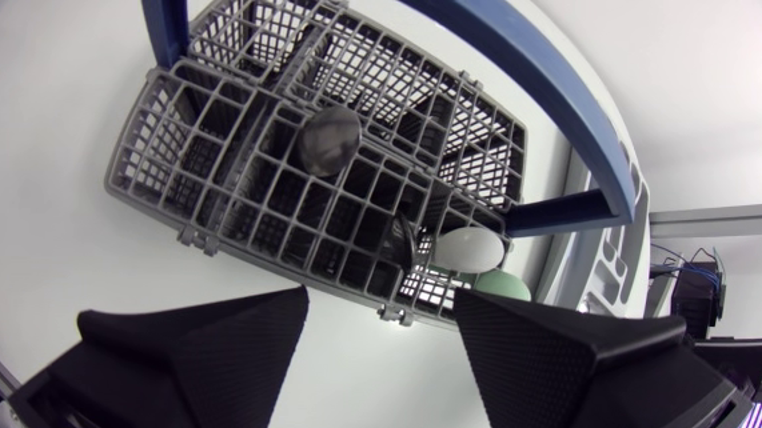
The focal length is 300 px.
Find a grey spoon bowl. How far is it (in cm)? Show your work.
Position in the image: (330, 136)
Endpoints: (303, 167), (356, 114)
Size in the image = √((356 − 303)² + (167 − 114)²) = 75 px
Physical size ≈ 3.3 cm
Distance = focal length × physical size / size in the image = 300 × 3.3 / 75 = 13.2 cm
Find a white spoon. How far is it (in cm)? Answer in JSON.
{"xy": [467, 250], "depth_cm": 13.7}
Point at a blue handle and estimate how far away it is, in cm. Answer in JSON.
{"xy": [553, 92], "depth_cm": 6.1}
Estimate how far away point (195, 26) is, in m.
0.110
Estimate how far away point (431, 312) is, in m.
0.158
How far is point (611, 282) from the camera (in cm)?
40.4
